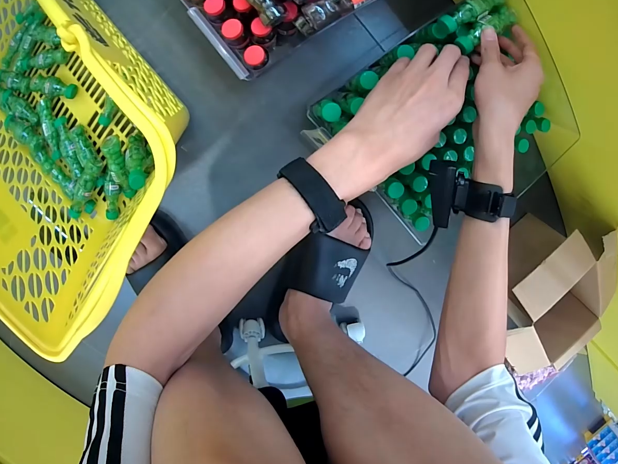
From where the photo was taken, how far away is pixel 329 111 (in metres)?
0.324

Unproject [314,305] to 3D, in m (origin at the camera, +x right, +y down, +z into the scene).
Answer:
(0.005, 0.100, 0.429)

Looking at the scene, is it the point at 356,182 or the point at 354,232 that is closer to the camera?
the point at 356,182

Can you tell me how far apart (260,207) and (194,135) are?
25.8cm

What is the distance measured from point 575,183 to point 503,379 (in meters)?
0.385

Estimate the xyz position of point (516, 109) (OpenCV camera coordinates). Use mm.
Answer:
(189, -120, 239)

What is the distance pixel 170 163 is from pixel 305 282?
0.310 metres

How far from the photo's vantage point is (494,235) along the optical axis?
0.881ft

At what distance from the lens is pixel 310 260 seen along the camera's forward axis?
18.46 inches

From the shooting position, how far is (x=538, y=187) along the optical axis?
529 mm

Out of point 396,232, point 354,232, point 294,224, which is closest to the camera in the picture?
point 294,224

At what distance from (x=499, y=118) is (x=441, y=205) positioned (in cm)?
11.2

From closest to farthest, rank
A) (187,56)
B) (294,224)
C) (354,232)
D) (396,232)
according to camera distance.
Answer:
(294,224)
(187,56)
(354,232)
(396,232)

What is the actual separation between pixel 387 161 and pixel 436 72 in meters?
0.098

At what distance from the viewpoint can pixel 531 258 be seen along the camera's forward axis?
536 millimetres

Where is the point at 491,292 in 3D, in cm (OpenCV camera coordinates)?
(17.7, 6.1, 27.4)

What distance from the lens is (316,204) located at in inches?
9.59

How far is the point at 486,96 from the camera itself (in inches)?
9.72

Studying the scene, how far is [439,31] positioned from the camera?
283 mm

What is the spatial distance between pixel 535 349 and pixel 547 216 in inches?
11.54

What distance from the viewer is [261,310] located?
0.563 meters

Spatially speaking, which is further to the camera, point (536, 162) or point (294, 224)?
point (536, 162)

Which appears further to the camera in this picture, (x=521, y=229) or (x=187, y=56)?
(x=521, y=229)
